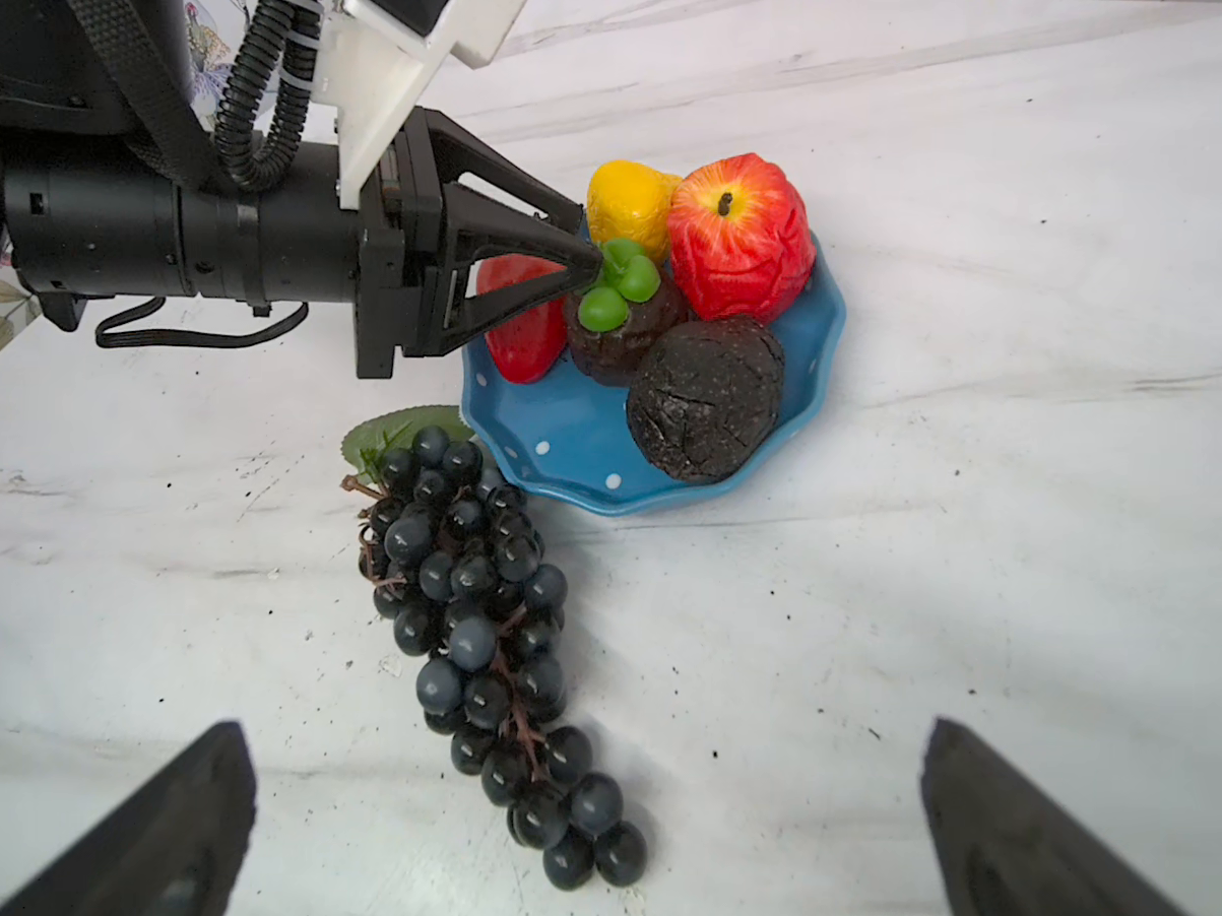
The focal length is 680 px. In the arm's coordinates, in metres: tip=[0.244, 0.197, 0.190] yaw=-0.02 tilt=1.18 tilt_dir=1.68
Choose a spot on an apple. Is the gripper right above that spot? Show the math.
Apple: pixel (740, 223)
Going straight down, the gripper lands at: (743, 910)
Error right in the image: about 0.040 m
Error up in the image: about 0.222 m
Image right, in the arm's axes = (cos(yaw), sin(yaw)) = (cos(-0.02), sin(-0.02)) = (1.000, -0.020)
Image up, in the arm's axes = (-sin(yaw), cos(yaw)) = (0.020, 1.000)
Move = error right * image right + error up * image up = 0.040 * (1.000, -0.020) + 0.222 * (0.020, 1.000) = (0.044, 0.221) m
Goal = tip + move = (0.244, 0.197) + (0.044, 0.221) = (0.288, 0.418) m
Distance to move = sqrt(0.044^2 + 0.221^2) = 0.225 m
Lined up (within 0.02 m)? 0.225 >= 0.02, so no
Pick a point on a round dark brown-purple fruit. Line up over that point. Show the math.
Round dark brown-purple fruit: pixel (705, 397)
Going straight down, the gripper lands at: (743, 910)
Error right in the image: about 0.014 m, after correcting for the viewing angle (in raw pixels, the point is left of the landing spot)
Error up in the image: about 0.146 m
Image right, in the arm's axes = (cos(yaw), sin(yaw)) = (cos(-0.02), sin(-0.02)) = (1.000, -0.020)
Image up, in the arm's axes = (-sin(yaw), cos(yaw)) = (0.020, 1.000)
Move = error right * image right + error up * image up = 0.014 * (1.000, -0.020) + 0.146 * (0.020, 1.000) = (0.017, 0.146) m
Goal = tip + move = (0.244, 0.197) + (0.017, 0.146) = (0.261, 0.343) m
Distance to move = sqrt(0.017^2 + 0.146^2) = 0.147 m
Lined up already (within 0.02 m)? 0.147 >= 0.02, so no
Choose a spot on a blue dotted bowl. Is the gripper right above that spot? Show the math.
Blue dotted bowl: pixel (550, 427)
Going straight down, the gripper lands at: (743, 910)
Error right in the image: about -0.070 m
Error up in the image: about 0.189 m
Image right, in the arm's axes = (cos(yaw), sin(yaw)) = (cos(-0.02), sin(-0.02)) = (1.000, -0.020)
Image up, in the arm's axes = (-sin(yaw), cos(yaw)) = (0.020, 1.000)
Move = error right * image right + error up * image up = -0.070 * (1.000, -0.020) + 0.189 * (0.020, 1.000) = (-0.066, 0.190) m
Goal = tip + move = (0.244, 0.197) + (-0.066, 0.190) = (0.178, 0.387) m
Distance to move = sqrt((-0.066)^2 + 0.190^2) = 0.201 m
Lined up (within 0.02 m)? 0.201 >= 0.02, so no
